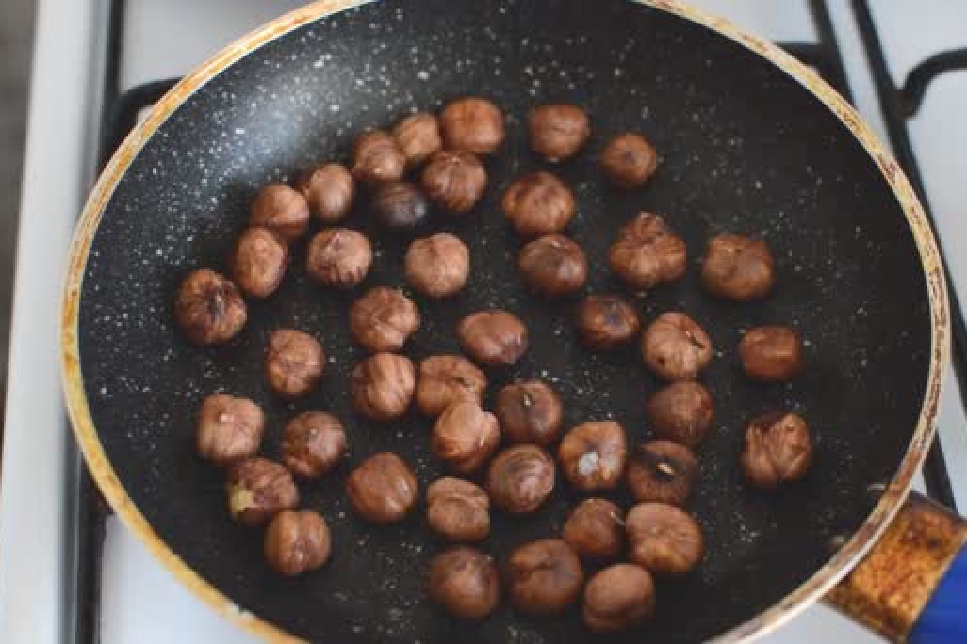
camera to the hazelnut at (647, 253) distance pls
Use centimetres. Tell me briefly.
Answer:
Somewhere near 41.3 centimetres.
What's the camera depth reading for the roasted hazelnut at (543, 577)? Use centimetres. Tell me briefly.
Answer:
Roughly 37.0 centimetres from the viewpoint.
Could you check if the surface at (423, 411) is closer to the camera than 20 centimetres?
Answer:
No.
Report the depth value at the surface at (932, 136). Use centimetres. Answer in a sentence.
Answer:
It's roughly 43.6 centimetres from the lens.
